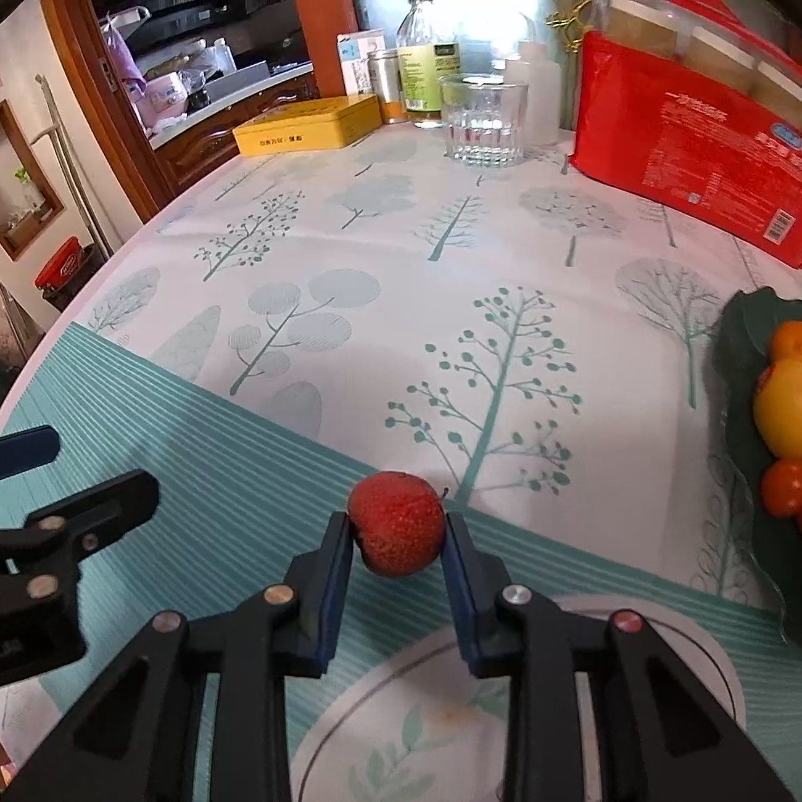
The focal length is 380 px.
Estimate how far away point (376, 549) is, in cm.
10.8
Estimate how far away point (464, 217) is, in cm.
23.7
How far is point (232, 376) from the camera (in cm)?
19.1
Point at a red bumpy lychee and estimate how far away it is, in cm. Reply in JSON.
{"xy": [398, 524], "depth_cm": 10.7}
